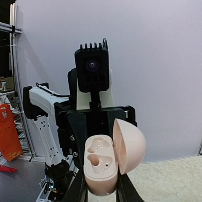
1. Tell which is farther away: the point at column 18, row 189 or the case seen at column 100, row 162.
The point at column 18, row 189.
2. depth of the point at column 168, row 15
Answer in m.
0.54 m.
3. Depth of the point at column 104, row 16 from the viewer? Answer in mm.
569 mm.
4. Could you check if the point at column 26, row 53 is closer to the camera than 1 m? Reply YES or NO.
YES.
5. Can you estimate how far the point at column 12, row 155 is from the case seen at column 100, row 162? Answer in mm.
889 mm.
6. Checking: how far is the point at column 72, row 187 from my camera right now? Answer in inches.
3 in.
